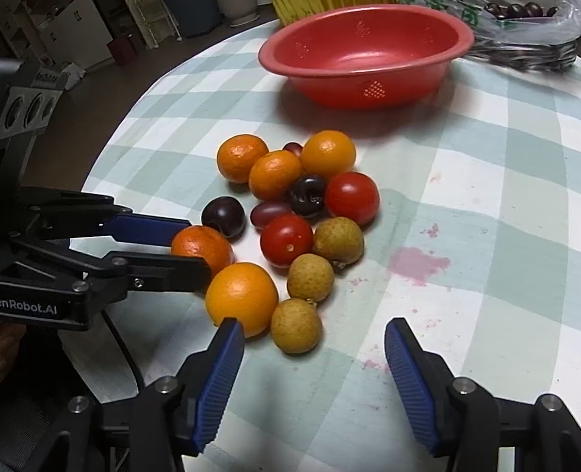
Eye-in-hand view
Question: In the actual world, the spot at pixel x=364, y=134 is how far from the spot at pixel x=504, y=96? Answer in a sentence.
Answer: It's about 0.154 metres.

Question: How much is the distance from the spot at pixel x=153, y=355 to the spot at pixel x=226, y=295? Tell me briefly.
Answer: ~0.078 metres

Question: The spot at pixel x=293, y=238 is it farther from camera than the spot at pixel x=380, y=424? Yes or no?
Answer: yes

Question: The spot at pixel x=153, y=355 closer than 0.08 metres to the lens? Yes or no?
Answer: no

